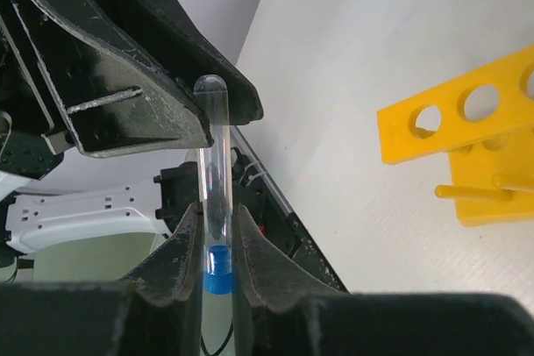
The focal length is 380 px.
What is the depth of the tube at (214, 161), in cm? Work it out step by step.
Physical size ~ 8.0 cm
Edge pixels: (210, 75), (221, 294)
Apparent size = sqrt((221 - 210)**2 + (294 - 75)**2) = 219 px
Depth = focal length * physical size / apparent size = 380 * 8.0 / 219 = 13.9 cm
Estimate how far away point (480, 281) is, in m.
0.272
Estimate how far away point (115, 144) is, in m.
0.162
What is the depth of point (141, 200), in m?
0.464
